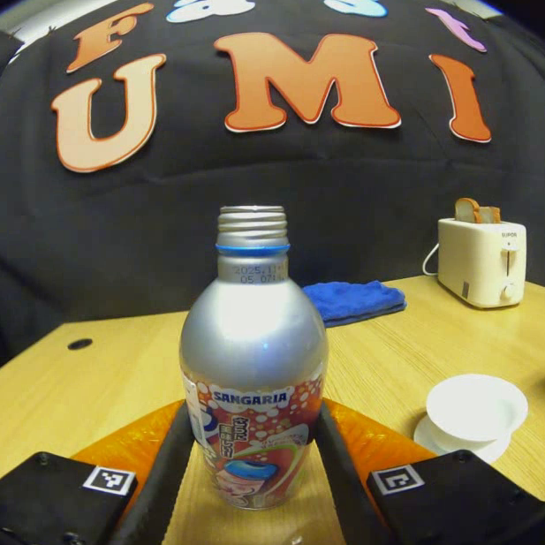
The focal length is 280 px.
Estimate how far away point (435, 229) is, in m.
0.559
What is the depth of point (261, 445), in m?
0.099
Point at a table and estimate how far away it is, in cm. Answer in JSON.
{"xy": [106, 385], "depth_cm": 34.2}
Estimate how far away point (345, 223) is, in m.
0.559
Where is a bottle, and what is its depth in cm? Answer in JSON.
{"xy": [253, 359], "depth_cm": 9.0}
